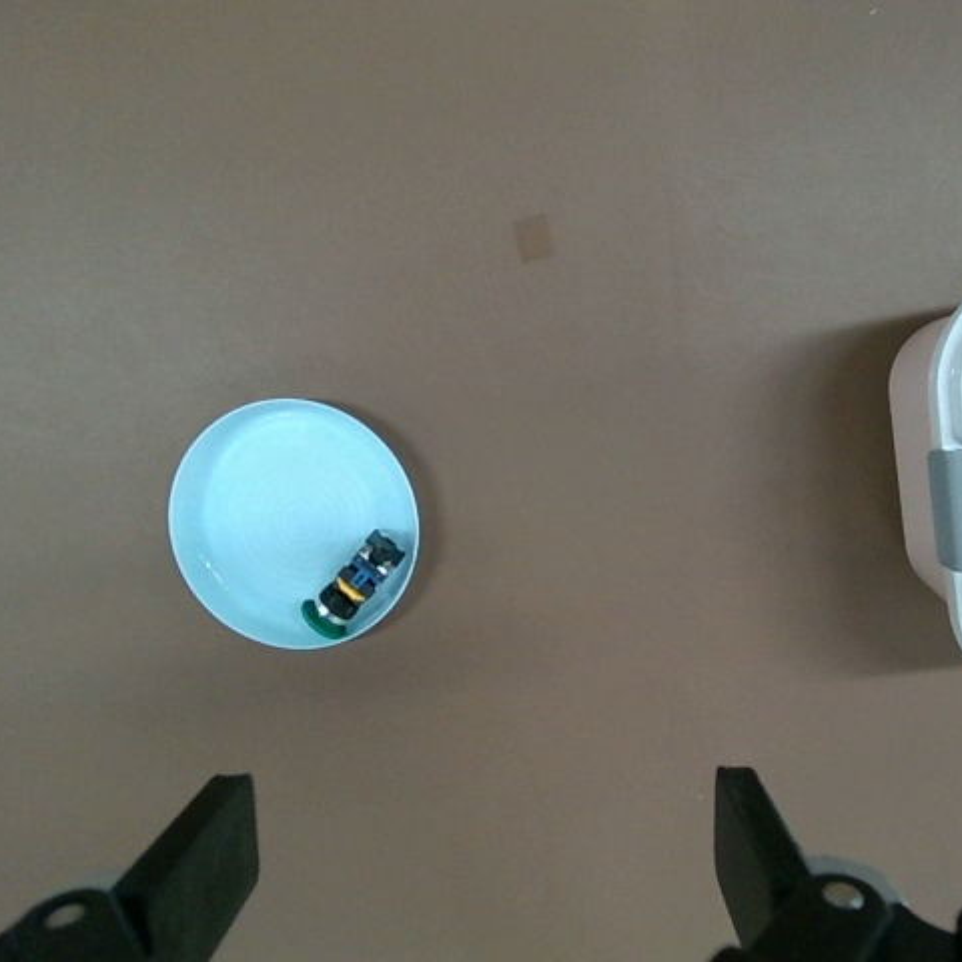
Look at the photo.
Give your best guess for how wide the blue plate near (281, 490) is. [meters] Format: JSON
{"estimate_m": 0.186}

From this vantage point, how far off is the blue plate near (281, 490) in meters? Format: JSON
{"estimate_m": 0.575}

